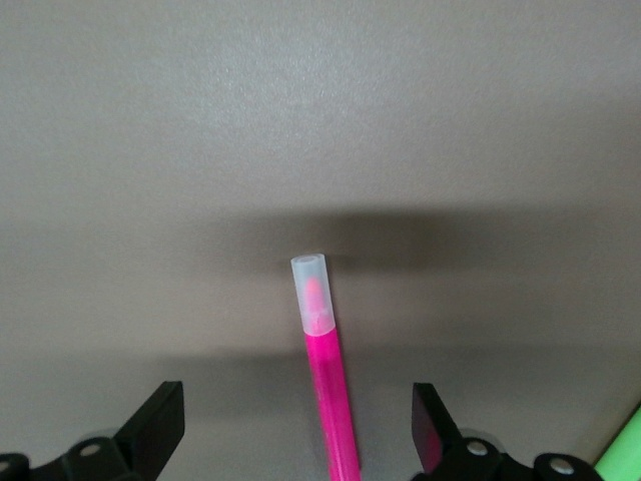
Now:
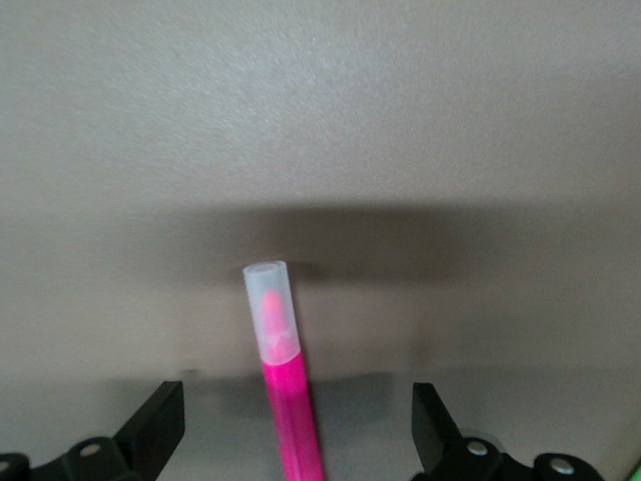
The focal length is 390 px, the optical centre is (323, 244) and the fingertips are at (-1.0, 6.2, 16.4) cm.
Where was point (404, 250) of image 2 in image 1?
[418, 246]
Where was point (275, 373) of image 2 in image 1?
[316, 342]
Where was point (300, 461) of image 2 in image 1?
[335, 414]
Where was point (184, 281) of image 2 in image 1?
[243, 269]
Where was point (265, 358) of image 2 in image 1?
[308, 330]
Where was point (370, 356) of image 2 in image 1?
[391, 331]
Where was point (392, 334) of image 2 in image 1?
[409, 313]
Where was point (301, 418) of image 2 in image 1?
[336, 380]
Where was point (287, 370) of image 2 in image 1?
[324, 340]
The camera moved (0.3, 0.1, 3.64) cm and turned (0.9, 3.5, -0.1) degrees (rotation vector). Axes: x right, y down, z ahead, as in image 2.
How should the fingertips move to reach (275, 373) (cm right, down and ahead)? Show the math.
Match in image 1: (316, 342)
Lens distortion: small
Without the rotation = (316, 342) rotated by (-0.9, -3.5, 0.1) degrees = (292, 349)
Shift in y = 349 - 373 = -24 px
Pixels from centre = 349 - 244 = 105 px
Depth = (focal length × move down - pixels from centre × move ahead) / shift = (390 × 0.1 - 105 × 3.64) / (-24) = (39 - 382.2) / (-24) = -343.2 / (-24) = 14.3 cm
Right of the camera = (x - centre x) × depth / focal length = (275 - 323) × 14.3 / 390 = -1.8 cm
Down from the camera = (y - centre y) × depth / focal length = (373 - 244) × 14.3 / 390 = 4.7 cm
Offset = (right, down, depth) - fingertips = (-1.8, 4.7, 14.3) - (-1.0, 6.2, 16.4) = (-0.8, -1.5, -2.1) cm
Would the fingertips close on that exact spot? maybe
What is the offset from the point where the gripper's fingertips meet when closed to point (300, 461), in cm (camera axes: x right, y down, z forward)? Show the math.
Match in image 1: (335, 414)
Lens distortion: small
Without the rotation = (335, 414) rotated by (-0.9, -3.5, 0.1) degrees = (311, 421)
Shift in y = 421 - 461 = -40 px
Pixels from centre = 421 - 244 = 177 px
Depth = (focal length × move down - pixels from centre × move ahead) / shift = (390 × 0.1 - 177 × 3.64) / (-40) = (39 - 644.28) / (-40) = -605.28 / (-40) = 15.1 cm
Right of the camera = (x - centre x) × depth / focal length = (300 - 323) × 15.1 / 390 = -0.9 cm
Down from the camera = (y - centre y) × depth / focal length = (461 - 244) × 15.1 / 390 = 8.4 cm
Offset = (right, down, depth) - fingertips = (-0.9, 8.4, 15.1) - (-1.0, 6.2, 16.4) = (0.1, 2.2, -1.3) cm
Would the fingertips close on that exact spot? no
